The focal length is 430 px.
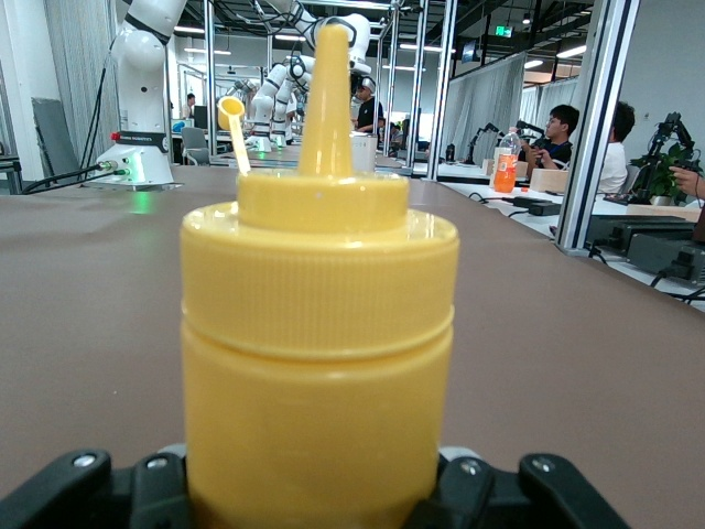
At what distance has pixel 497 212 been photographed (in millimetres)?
1155

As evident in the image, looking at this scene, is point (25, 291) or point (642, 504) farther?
point (25, 291)

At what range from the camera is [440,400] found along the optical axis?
0.310 ft

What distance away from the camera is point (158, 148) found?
3.851ft

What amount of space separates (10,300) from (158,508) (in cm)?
46.3

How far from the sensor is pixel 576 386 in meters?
0.338

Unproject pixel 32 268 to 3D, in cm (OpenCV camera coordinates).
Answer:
(-40.0, 0.2, 52.3)

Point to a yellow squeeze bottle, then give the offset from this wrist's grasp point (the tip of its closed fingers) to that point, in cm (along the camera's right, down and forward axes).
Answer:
(320,320), offset (0.5, -5.0, -9.0)

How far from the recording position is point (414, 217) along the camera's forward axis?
0.092 m

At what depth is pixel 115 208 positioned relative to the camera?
35.19 inches

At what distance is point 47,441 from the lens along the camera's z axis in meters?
0.249

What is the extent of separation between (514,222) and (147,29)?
3.405 feet

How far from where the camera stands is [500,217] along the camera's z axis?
1081 millimetres

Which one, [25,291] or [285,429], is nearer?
[285,429]

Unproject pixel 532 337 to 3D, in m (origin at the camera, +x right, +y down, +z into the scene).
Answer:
(0.174, 0.070, 0.418)

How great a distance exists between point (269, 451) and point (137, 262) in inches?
22.02

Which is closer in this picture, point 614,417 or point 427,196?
point 614,417

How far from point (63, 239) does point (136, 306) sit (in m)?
0.323
